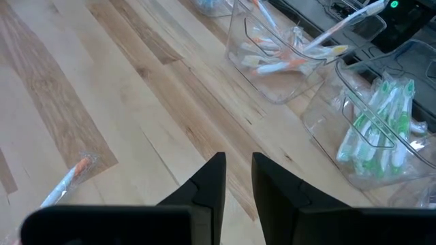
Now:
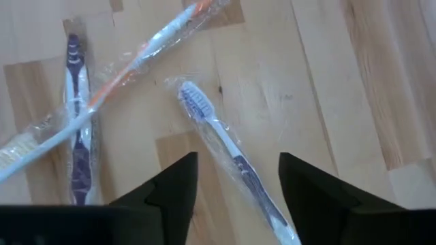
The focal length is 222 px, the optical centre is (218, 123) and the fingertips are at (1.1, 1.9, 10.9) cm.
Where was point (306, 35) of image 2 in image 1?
[164, 154]
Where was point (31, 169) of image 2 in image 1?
out of view
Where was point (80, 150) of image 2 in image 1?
out of view
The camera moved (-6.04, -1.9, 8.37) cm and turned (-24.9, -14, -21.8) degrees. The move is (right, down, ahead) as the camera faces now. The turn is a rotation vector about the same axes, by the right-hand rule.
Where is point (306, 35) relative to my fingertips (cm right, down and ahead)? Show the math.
Same point in image 1: (164, 154)
Lens distortion: small
Corrected for the turn = (164, 154) rotated by (24.9, 14, 21.8) degrees = (229, 45)
Parallax in x = 229 - 306 = -77 px
Pixels from centre = 229 - 218 = 11 px
Depth = (focal length · move right - pixels from centre · move ahead) / parallax = (222 · (-6.04) - 11 · 8.37) / (-77) = (-1340.88 - 92.07) / (-77) = -1432.95 / (-77) = 18.6 cm
Right of the camera ≈ 7.5 cm
Down from the camera ≈ -7.5 cm
Offset = (right, down, depth) - fingertips = (7.5, -7.5, 18.6) - (1.1, 1.9, 10.9) = (6.4, -9.4, 7.7) cm
Would closing now pinch that exact spot? no
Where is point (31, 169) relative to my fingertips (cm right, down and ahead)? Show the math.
Same point in image 1: out of view, so can't triangulate
Estimated depth ≈ 14.7 cm
Right of the camera = (x - centre x) · depth / focal length = (31 - 218) · 14.7 / 222 = -12.4 cm
Down from the camera = (y - centre y) · depth / focal length = (169 - 123) · 14.7 / 222 = 3.0 cm
Offset = (right, down, depth) - fingertips = (-12.4, 3.0, 14.7) - (1.1, 1.9, 10.9) = (-13.5, 1.1, 3.8) cm
Would closing now pinch that exact spot? no
